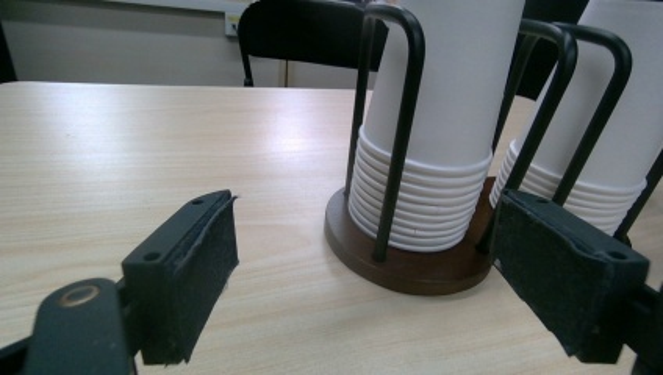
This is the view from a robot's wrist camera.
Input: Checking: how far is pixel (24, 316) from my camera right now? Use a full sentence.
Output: The estimated depth of pixel (24, 316) from the camera is 14.5 centimeters.
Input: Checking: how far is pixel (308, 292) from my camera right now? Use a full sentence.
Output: The estimated depth of pixel (308, 292) from the camera is 17.4 centimeters.
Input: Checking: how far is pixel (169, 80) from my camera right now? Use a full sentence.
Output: The estimated depth of pixel (169, 80) from the camera is 142.1 centimeters.
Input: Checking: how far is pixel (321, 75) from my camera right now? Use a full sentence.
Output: The estimated depth of pixel (321, 75) from the camera is 160.8 centimeters.
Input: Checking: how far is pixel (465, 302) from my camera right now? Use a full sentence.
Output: The estimated depth of pixel (465, 302) from the camera is 17.9 centimeters.
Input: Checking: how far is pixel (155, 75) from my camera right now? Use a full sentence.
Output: The estimated depth of pixel (155, 75) from the camera is 139.6 centimeters.
